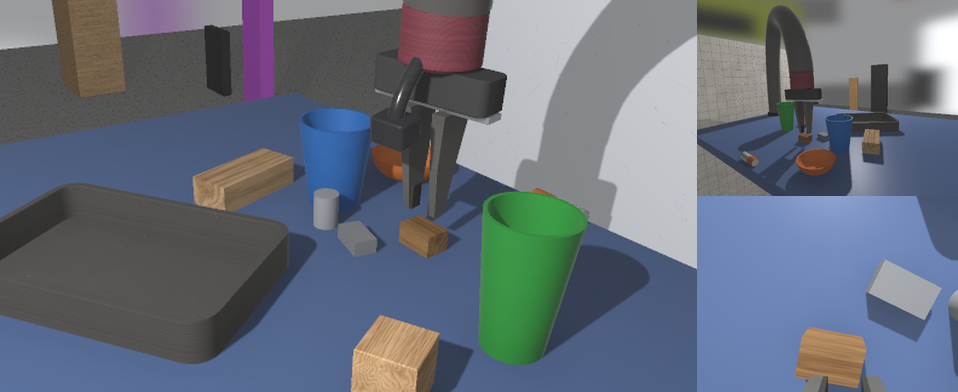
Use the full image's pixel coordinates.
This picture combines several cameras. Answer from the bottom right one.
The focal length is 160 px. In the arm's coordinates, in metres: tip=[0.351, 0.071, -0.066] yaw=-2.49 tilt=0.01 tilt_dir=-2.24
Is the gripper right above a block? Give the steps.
Block: pixel (831, 357)
Where the gripper would land: (844, 376)
Error right in the picture ≈ -0.008 m
Error up in the picture ≈ 0.012 m
Picture right, in the arm's axes = (cos(yaw), sin(yaw)) = (cos(-2.49), sin(-2.49)) = (-0.795, -0.606)
Picture up, in the arm's axes = (-sin(yaw), cos(yaw)) = (0.606, -0.795)
Move = error right × picture right + error up × picture up = -0.008 × (-0.795, -0.606) + 0.012 × (0.606, -0.795) = (0.014, -0.005) m
Target = tip + move = (0.351, 0.071) + (0.014, -0.005) = (0.365, 0.066) m
Length of the move = √(0.014² + (-0.005)²) = 0.015 m
Lined up (within 0.02 m)? 0.015 < 0.02, so yes
